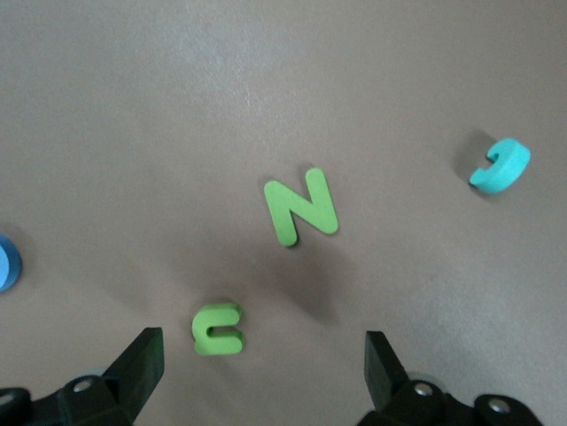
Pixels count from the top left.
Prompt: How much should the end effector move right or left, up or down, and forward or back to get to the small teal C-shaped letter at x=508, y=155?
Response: Right 106 mm, up 90 mm, back 10 mm

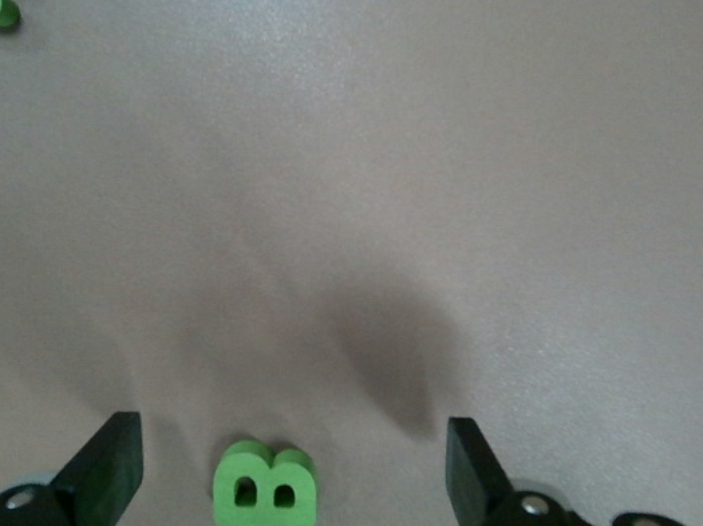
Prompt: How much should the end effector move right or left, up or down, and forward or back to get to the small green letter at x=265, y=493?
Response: Left 9 mm, down 12 mm, back 9 mm

